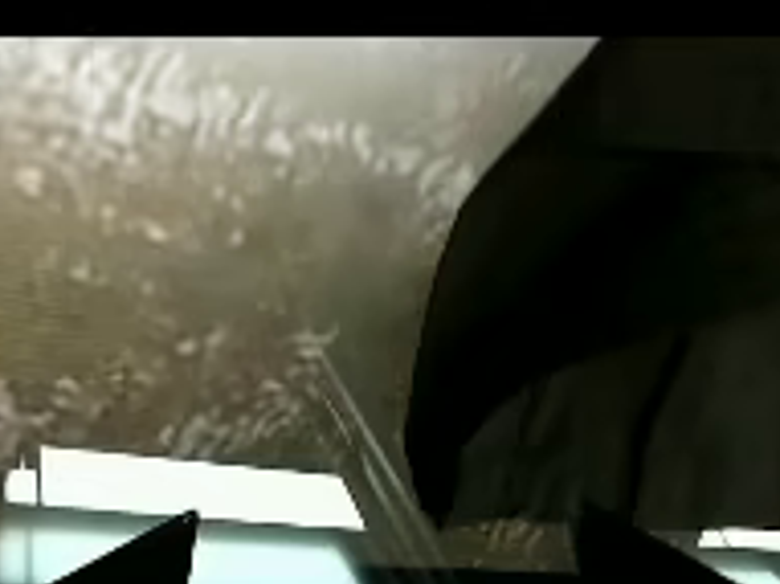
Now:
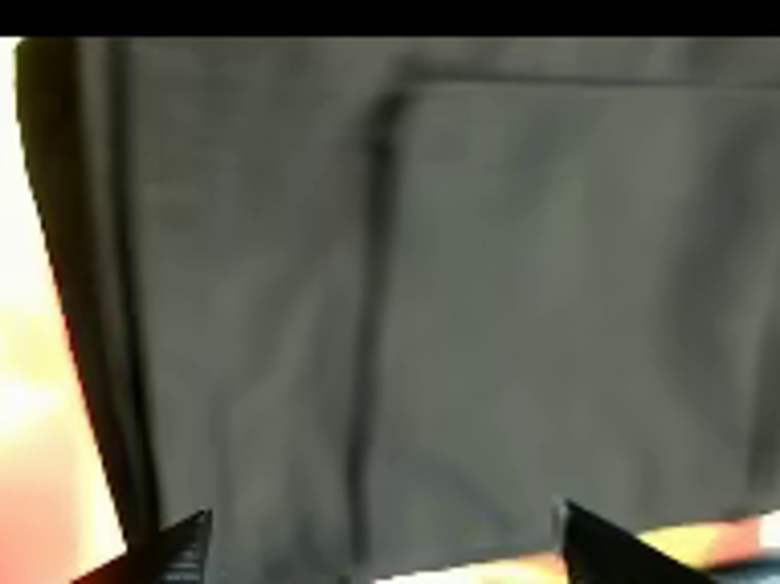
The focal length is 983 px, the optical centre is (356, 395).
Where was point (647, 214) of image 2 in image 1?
out of view
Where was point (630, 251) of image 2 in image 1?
out of view
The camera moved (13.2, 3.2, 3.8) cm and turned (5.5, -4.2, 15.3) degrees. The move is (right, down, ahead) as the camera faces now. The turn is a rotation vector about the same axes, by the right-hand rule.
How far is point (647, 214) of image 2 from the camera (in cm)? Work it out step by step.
In image 1: out of view, so can't triangulate
Depth ≈ 22.5 cm
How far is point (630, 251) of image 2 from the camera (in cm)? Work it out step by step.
In image 1: out of view, so can't triangulate
Depth ≈ 22.7 cm
